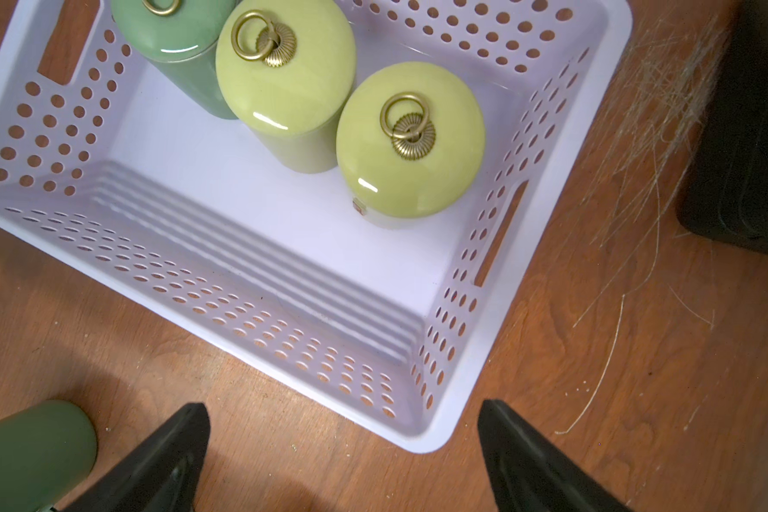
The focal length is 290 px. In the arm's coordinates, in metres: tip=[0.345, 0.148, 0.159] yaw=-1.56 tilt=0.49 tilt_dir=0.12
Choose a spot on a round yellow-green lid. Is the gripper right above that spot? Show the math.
Round yellow-green lid: pixel (406, 188)
Where the gripper would land: (357, 324)
Offset right in the image ≈ 0.027 m
Offset up in the image ≈ 0.086 m
Image right, in the arm's axes = (cos(yaw), sin(yaw)) = (cos(-1.56), sin(-1.56)) = (0.011, -1.000)
Image up, in the arm's axes = (-sin(yaw), cos(yaw)) = (1.000, 0.011)
Move = offset right × image right + offset up × image up = 0.027 × (0.011, -1.000) + 0.086 × (1.000, 0.011) = (0.086, -0.026) m
Target = tip + move = (0.345, 0.148) + (0.086, -0.026) = (0.431, 0.122) m
Distance to move = √(0.086² + (-0.026)²) = 0.090 m
Lined up (within 0.02 m)? 0.090 ≥ 0.02, so no
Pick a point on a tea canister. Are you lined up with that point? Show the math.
Tea canister: pixel (285, 61)
Where the gripper would land: (357, 324)
Offset right in the image ≈ -0.037 m
Offset up in the image ≈ 0.147 m
Image right, in the arm's axes = (cos(yaw), sin(yaw)) = (cos(-1.56), sin(-1.56)) = (0.011, -1.000)
Image up, in the arm's axes = (-sin(yaw), cos(yaw)) = (1.000, 0.011)
Move = offset right × image right + offset up × image up = -0.037 × (0.011, -1.000) + 0.147 × (1.000, 0.011) = (0.147, 0.039) m
Target = tip + move = (0.345, 0.148) + (0.147, 0.039) = (0.492, 0.187) m
Distance to move = √(0.147² + 0.039²) = 0.152 m
Lined up (within 0.02 m)? 0.152 ≥ 0.02, so no
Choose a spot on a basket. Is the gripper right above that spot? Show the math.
Basket: pixel (136, 186)
Where the gripper would land: (357, 324)
Offset right in the image ≈ -0.195 m
Offset up in the image ≈ 0.109 m
Image right, in the arm's axes = (cos(yaw), sin(yaw)) = (cos(-1.56), sin(-1.56)) = (0.011, -1.000)
Image up, in the arm's axes = (-sin(yaw), cos(yaw)) = (1.000, 0.011)
Move = offset right × image right + offset up × image up = -0.195 × (0.011, -1.000) + 0.109 × (1.000, 0.011) = (0.107, 0.196) m
Target = tip + move = (0.345, 0.148) + (0.107, 0.196) = (0.452, 0.344) m
Distance to move = √(0.107² + 0.196²) = 0.223 m
Lined up (within 0.02 m)? 0.223 ≥ 0.02, so no
